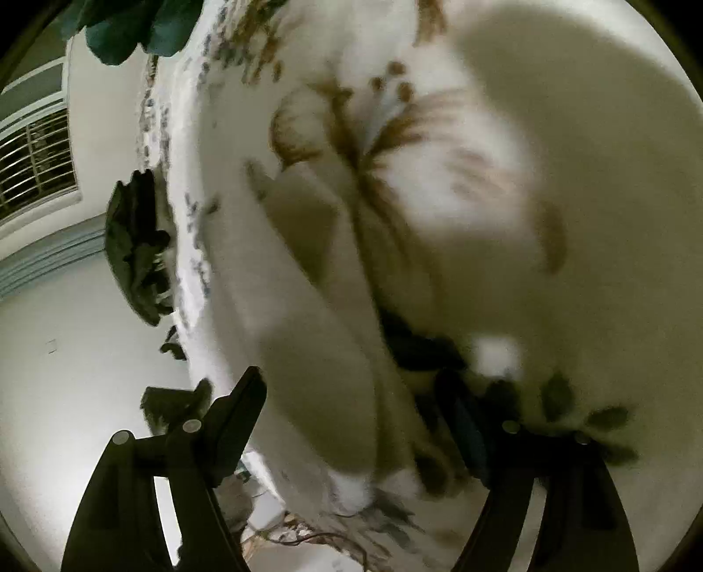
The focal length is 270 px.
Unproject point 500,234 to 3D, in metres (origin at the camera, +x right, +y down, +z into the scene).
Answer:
(0.047, -0.019, 0.070)

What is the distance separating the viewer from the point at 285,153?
12.7 cm

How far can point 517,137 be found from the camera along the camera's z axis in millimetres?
55

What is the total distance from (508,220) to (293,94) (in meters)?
0.122

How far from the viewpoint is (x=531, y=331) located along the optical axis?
2.76 inches

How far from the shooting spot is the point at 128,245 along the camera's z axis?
0.350 meters

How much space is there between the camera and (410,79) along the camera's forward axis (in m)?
0.070

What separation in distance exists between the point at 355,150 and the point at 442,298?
0.069 m

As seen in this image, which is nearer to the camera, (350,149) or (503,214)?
(503,214)

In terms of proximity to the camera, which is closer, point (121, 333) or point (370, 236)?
point (370, 236)

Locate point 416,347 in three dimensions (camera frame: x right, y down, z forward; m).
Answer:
(0.028, 0.019, 0.101)

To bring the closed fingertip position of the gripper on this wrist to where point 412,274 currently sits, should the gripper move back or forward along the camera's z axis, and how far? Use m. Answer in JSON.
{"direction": "back", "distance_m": 0.032}

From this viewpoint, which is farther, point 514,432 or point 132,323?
point 132,323

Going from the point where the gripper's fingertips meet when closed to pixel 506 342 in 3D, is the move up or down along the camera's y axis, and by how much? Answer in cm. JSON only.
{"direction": "up", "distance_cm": 2.2}

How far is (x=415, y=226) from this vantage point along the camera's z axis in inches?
3.54

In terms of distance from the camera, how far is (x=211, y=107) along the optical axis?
185mm

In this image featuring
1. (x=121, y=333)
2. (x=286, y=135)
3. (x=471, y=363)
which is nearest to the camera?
(x=471, y=363)

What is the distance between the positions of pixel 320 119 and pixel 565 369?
0.139 meters

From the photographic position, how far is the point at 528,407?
0.075m

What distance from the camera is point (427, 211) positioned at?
3.35 inches

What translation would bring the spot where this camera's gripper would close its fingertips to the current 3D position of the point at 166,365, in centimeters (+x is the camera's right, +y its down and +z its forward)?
(-128.2, 45.0, 147.1)

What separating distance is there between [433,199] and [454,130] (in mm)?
25

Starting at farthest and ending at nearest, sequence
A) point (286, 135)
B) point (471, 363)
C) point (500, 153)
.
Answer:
point (286, 135)
point (471, 363)
point (500, 153)

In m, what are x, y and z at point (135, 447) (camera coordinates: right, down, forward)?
(-0.073, 0.052, 0.062)

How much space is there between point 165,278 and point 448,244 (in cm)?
49.7

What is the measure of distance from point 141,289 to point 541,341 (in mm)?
545

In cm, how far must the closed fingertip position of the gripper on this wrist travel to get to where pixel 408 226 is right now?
7.5
